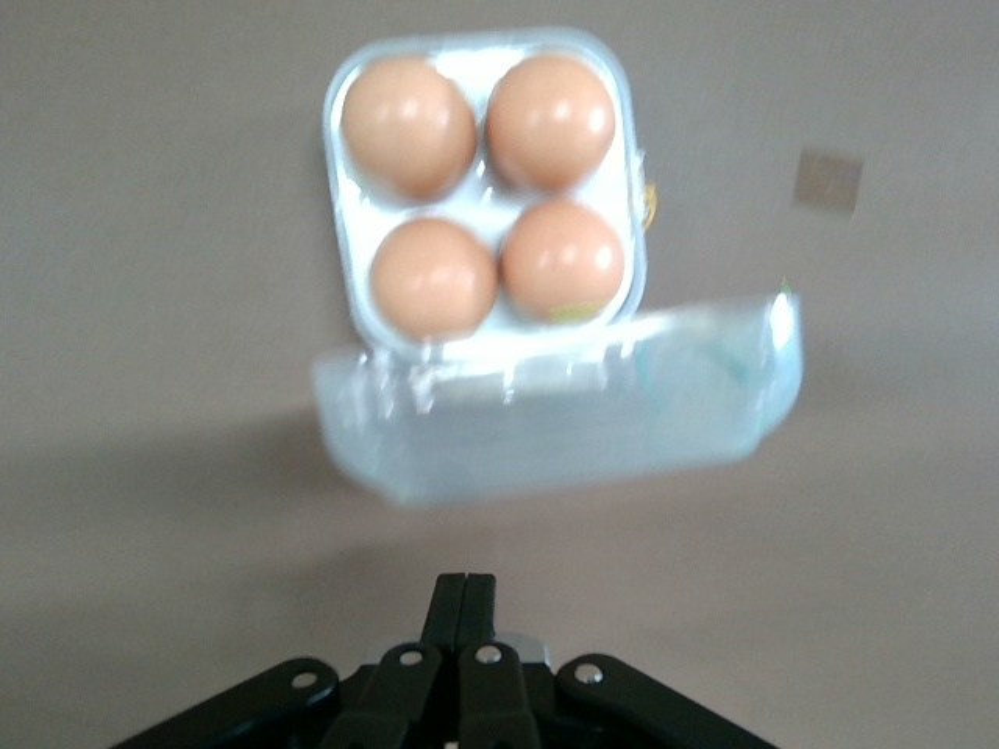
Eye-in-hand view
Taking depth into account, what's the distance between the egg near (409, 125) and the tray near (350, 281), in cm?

Roughly 5.9 cm.

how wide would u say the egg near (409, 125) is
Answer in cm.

4.2 cm or so.

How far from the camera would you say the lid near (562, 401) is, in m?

Close to 0.232 m.

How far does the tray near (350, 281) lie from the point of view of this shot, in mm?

About 213 mm.

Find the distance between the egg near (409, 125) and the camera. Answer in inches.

Depth: 7.1 in.

